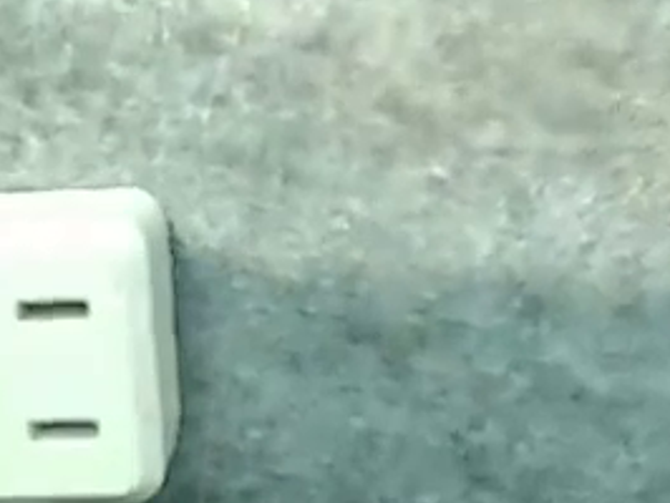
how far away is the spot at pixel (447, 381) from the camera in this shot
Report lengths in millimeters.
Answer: The depth is 131 millimeters.
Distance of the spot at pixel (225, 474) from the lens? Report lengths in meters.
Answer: Estimated at 0.131 meters.
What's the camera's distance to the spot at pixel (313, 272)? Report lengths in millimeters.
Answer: Roughly 127 millimeters.
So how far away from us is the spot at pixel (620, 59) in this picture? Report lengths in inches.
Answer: 5.0 inches.
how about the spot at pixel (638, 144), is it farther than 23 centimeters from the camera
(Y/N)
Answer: N
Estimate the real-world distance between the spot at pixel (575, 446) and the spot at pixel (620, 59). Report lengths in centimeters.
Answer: ~4.3 centimeters
